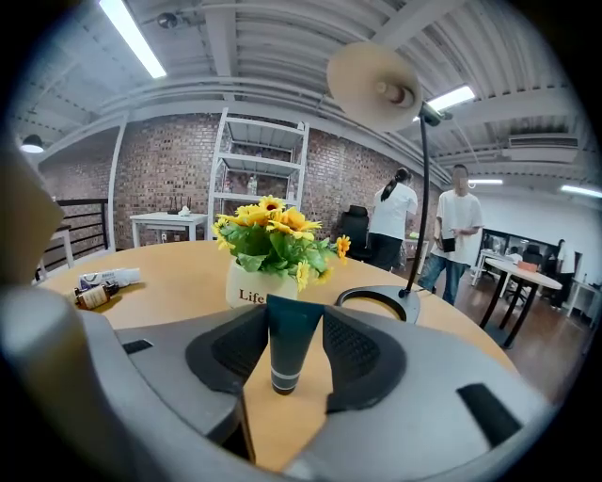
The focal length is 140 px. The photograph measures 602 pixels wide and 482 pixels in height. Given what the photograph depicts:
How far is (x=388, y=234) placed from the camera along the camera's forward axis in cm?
129.5

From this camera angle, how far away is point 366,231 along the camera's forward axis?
7.395 feet

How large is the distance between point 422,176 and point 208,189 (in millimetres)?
4951

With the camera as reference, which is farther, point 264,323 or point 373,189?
point 373,189

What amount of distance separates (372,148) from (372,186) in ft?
2.628

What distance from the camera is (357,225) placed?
2197 millimetres

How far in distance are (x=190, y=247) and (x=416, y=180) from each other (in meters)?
4.529

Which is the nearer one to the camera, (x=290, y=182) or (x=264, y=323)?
(x=264, y=323)

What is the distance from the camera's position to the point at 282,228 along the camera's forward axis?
16.5cm

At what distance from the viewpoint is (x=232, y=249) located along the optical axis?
6.40 inches

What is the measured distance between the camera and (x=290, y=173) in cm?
190.5

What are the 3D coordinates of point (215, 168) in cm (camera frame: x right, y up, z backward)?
(-84.6, 68.8, -127.0)

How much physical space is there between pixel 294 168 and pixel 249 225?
154.6 cm

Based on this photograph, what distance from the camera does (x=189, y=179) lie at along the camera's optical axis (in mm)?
1757

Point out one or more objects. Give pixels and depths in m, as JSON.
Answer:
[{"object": "dark teal tube", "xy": [290, 344], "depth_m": 0.095}]

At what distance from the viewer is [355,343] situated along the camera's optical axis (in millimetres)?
62

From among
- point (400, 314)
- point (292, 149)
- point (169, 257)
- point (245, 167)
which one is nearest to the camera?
point (400, 314)

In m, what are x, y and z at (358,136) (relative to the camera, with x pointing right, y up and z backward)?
(1.176, 1.899, -2.285)
